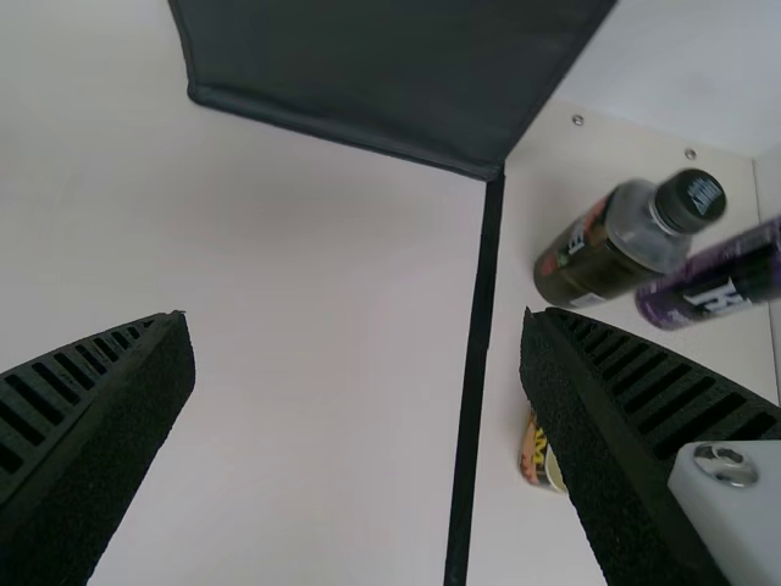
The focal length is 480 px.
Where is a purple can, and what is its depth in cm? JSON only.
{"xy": [719, 275], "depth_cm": 37.6}
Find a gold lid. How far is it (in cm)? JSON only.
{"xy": [537, 454], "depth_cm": 37.3}
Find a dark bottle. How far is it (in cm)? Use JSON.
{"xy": [615, 238], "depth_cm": 33.5}
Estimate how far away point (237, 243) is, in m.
0.40
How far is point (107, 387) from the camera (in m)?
0.08
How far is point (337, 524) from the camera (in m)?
0.35
